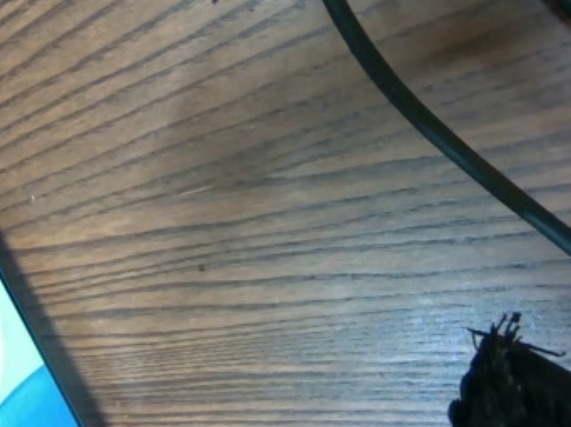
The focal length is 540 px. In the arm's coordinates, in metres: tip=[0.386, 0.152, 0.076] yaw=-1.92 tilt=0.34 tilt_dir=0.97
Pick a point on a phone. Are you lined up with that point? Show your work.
Phone: pixel (5, 422)
Spot straight below the gripper: (300, 184)
Error right in the picture ≈ -0.106 m
Error up in the picture ≈ -0.106 m
Picture right, in the arm's axes = (cos(yaw), sin(yaw)) = (cos(-1.92), sin(-1.92)) = (-0.342, -0.940)
Picture up, in the arm's axes = (-sin(yaw), cos(yaw)) = (0.940, -0.342)
Move = error right × picture right + error up × picture up = -0.106 × (-0.342, -0.940) + (-0.106) × (0.940, -0.342) = (-0.063, 0.136) m
New position = tip + move = (0.386, 0.152) + (-0.063, 0.136) = (0.323, 0.288) m
Length of the move = √((-0.063)² + 0.136²) = 0.150 m
Lined up (within 0.02 m)? 0.150 ≥ 0.02, so no
